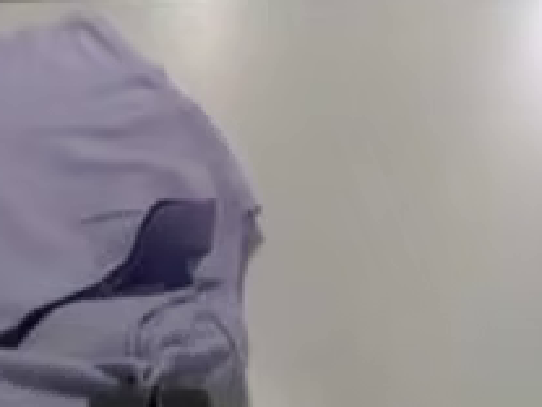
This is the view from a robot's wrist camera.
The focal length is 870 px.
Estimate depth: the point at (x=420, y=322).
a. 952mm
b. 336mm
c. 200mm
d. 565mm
b. 336mm
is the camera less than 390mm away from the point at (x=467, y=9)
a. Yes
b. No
b. No
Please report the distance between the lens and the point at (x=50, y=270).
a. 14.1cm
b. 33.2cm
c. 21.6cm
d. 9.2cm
b. 33.2cm
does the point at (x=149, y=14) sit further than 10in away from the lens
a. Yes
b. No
a. Yes
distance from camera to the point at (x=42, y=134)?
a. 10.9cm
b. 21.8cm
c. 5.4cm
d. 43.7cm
d. 43.7cm
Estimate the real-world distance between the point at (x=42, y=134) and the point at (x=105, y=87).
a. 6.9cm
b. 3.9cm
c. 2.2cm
a. 6.9cm
